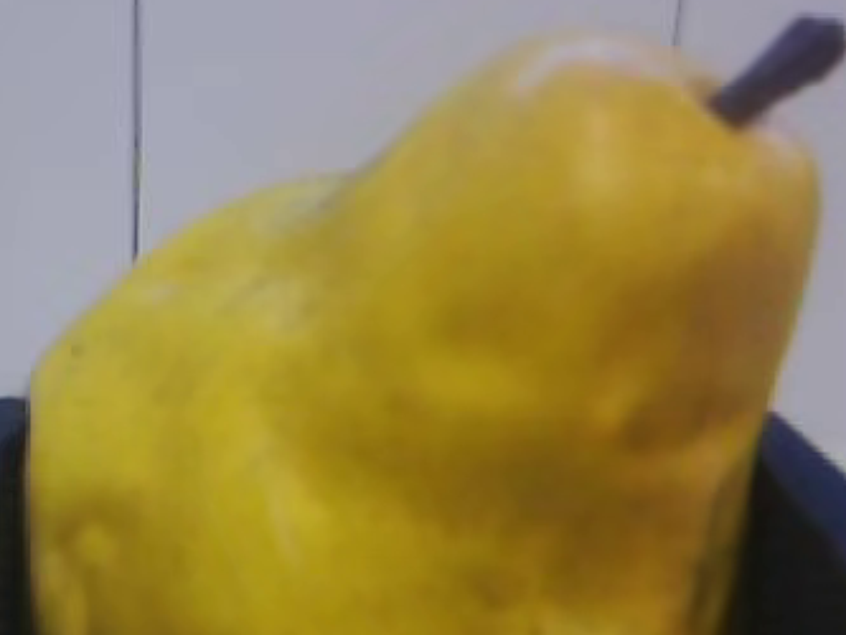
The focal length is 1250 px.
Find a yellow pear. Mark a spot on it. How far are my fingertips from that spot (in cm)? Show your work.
Where the fingertips would meet: pixel (380, 494), depth: about 12.0 cm
Yellow pear: pixel (392, 450), depth: about 8.6 cm
Forward = object depth - fingertip depth = 8.6 - 12.0 = -3.4 cm
Right of the fingertips: about 0.0 cm
Down from the fingertips: about -1.2 cm
Distance = sqrt(forward^2 + right^2 + down^2) = sqrt((-3.4)^2 + 0.0^2 + (-1.2)^2) = 3.6 cm
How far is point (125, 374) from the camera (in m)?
0.10
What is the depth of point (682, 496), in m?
0.09
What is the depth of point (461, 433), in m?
0.09
